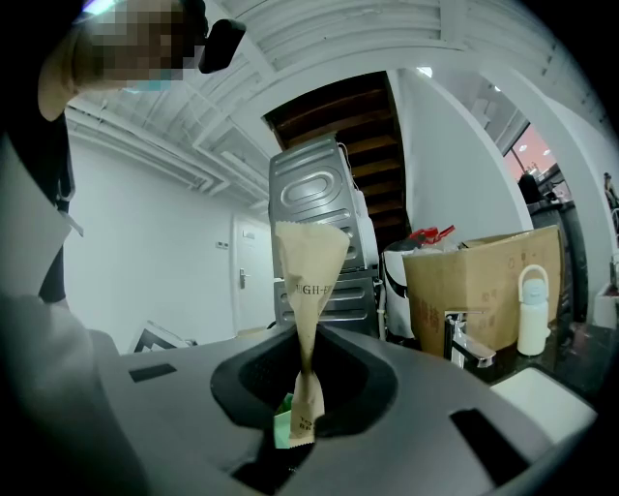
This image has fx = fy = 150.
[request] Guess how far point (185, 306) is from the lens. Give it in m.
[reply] 1.33 m
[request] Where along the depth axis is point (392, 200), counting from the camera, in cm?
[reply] 178 cm
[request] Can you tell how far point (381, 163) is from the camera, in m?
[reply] 1.44 m
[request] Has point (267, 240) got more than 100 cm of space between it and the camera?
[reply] yes
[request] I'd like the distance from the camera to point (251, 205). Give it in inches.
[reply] 101 in
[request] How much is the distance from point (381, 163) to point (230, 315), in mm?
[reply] 2807 mm
